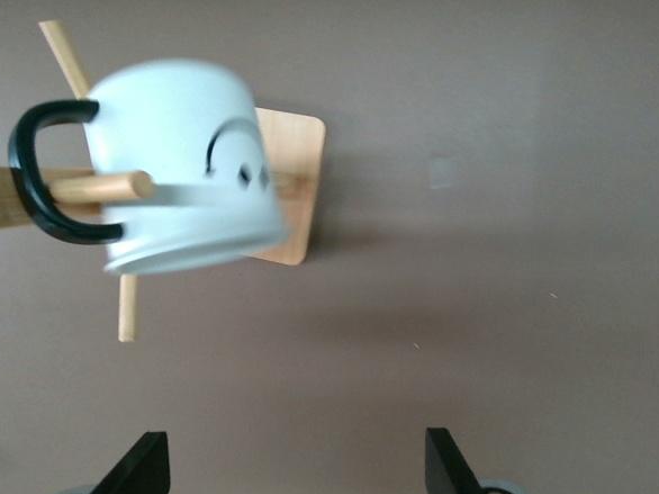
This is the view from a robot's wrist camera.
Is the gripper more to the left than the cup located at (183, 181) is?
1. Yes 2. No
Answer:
2
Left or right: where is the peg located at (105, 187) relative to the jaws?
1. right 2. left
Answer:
2
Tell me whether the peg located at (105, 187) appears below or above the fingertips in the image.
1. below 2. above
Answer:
2
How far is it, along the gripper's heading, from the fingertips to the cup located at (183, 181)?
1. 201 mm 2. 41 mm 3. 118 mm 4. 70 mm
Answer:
2
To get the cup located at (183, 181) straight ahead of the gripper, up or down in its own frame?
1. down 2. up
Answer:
2
